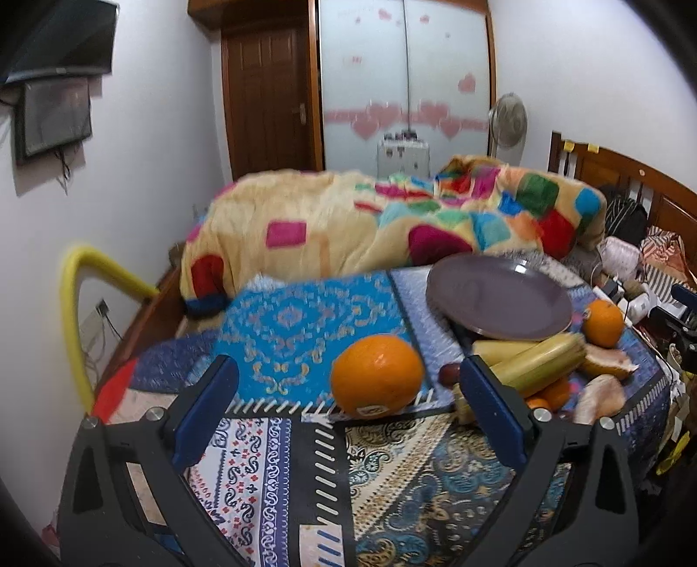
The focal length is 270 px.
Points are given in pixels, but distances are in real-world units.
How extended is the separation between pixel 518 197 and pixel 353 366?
853 mm

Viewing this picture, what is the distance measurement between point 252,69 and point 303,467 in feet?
9.544

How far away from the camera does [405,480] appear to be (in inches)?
5.44

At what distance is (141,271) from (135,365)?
3.653 ft

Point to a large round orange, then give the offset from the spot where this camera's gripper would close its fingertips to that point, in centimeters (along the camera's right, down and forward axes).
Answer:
(376, 375), offset (1.8, 2.6, 3.4)

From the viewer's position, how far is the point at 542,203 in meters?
0.639

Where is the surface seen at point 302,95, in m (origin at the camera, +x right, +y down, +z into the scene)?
(-0.450, -1.763, 2.074)

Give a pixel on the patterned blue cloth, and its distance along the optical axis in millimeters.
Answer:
(305, 323), 293 millimeters

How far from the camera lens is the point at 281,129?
7.351 feet

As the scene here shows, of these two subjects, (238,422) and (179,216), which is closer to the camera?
(238,422)

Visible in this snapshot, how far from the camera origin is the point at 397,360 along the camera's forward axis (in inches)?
6.77

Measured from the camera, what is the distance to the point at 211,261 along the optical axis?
58.1 centimetres

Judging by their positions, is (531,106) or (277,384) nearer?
(277,384)

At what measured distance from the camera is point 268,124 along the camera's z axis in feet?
7.222

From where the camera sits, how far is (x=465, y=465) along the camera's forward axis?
141 mm

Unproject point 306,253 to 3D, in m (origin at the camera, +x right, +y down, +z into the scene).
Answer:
(-0.089, -0.057, 0.547)

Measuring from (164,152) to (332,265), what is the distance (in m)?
1.615

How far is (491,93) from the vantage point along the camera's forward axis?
64.77 inches

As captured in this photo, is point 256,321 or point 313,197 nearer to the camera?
point 256,321
